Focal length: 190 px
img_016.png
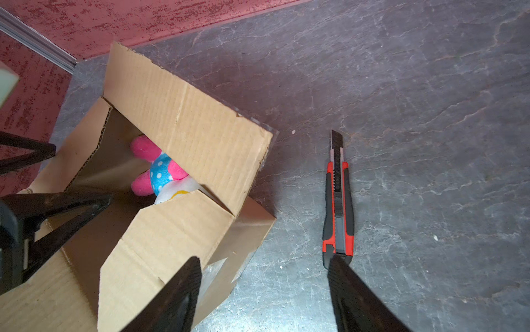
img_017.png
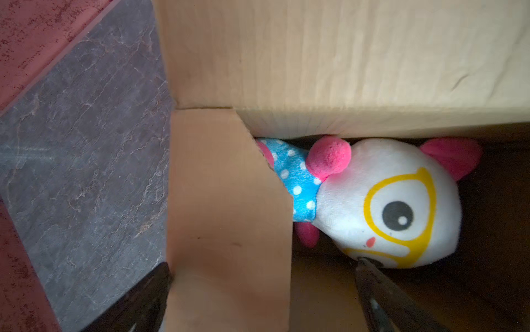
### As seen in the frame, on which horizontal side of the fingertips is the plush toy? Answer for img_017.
right

